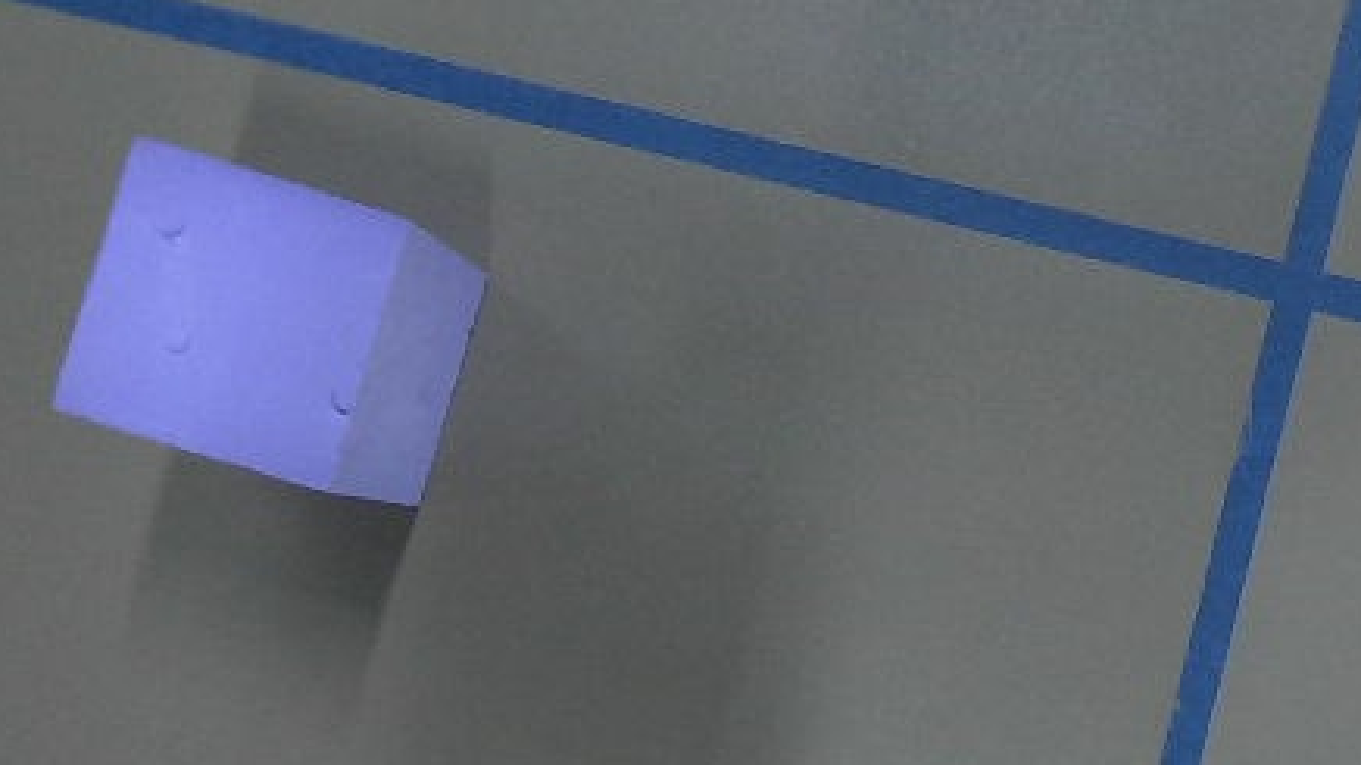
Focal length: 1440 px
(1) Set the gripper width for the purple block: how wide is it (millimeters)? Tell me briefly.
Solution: Around 80 millimetres, I'd say.
